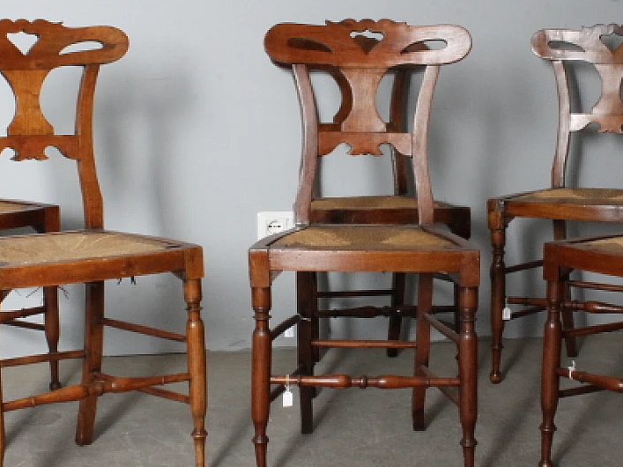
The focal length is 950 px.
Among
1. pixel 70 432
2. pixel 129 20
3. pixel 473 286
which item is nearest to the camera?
pixel 473 286

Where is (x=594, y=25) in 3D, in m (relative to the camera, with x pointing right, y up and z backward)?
(0.86, 0.63, -2.87)

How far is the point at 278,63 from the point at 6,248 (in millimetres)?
726

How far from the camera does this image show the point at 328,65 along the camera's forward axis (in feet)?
7.60

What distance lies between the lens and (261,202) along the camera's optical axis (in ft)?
9.89

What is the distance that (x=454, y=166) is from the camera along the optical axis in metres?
3.07

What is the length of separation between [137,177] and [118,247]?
98 centimetres

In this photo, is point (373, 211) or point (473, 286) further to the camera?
point (373, 211)

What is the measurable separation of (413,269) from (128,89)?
1.35 m

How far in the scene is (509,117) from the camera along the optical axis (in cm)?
308

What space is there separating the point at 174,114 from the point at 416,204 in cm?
83

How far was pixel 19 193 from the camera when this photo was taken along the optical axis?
9.60ft

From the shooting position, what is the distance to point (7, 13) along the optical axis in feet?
9.27

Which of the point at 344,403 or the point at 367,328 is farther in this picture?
the point at 367,328

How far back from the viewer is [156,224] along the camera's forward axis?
2.99m

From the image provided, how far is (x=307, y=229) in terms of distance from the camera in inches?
85.9

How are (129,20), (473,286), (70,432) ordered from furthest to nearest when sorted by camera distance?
(129,20)
(70,432)
(473,286)

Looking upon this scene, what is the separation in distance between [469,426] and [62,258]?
0.90m

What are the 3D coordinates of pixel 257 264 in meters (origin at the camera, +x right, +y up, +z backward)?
(-0.11, -0.06, -1.93)

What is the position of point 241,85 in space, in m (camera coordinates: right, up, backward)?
(-0.22, 0.46, -2.94)

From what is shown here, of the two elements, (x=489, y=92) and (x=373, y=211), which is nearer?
(x=373, y=211)

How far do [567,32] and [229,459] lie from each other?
63.8 inches

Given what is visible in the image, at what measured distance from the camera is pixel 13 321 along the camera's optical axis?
2633 mm
